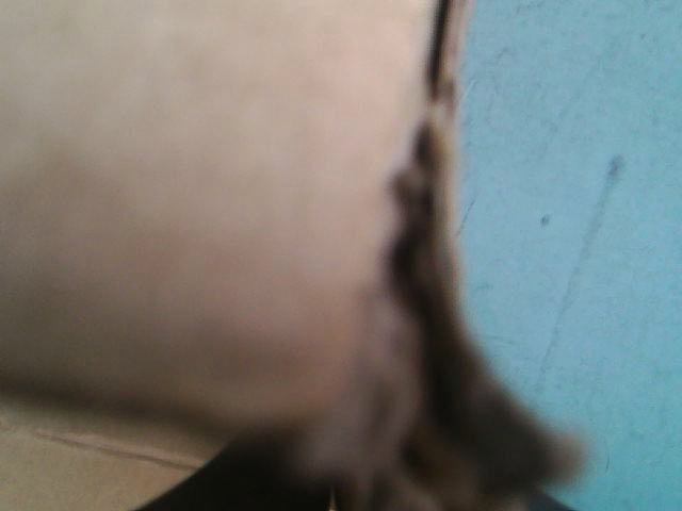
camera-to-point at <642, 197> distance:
22.4cm
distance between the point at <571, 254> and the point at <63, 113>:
22.1cm
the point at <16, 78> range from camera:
22.2cm
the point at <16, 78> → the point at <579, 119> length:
23.8cm
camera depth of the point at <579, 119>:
22.6cm
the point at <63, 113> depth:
22.1cm
